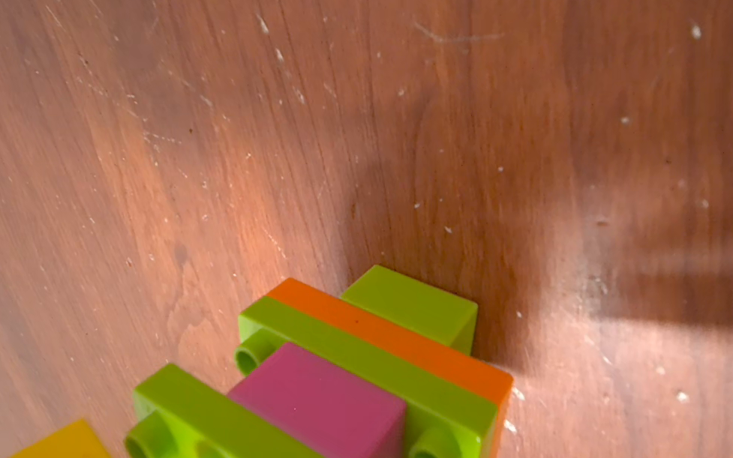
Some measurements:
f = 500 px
For pixel 476,237 versus pixel 338,429, closer to the camera is pixel 338,429.
The depth of pixel 225,345 is 197 millimetres.
Of the two, pixel 54,227 and pixel 686,399, the one nearest the camera is pixel 686,399.
Relative to the camera, pixel 440,19 sits at a depth of 108 millimetres.
The distance between the lens and pixel 290,350 is 110 millimetres.
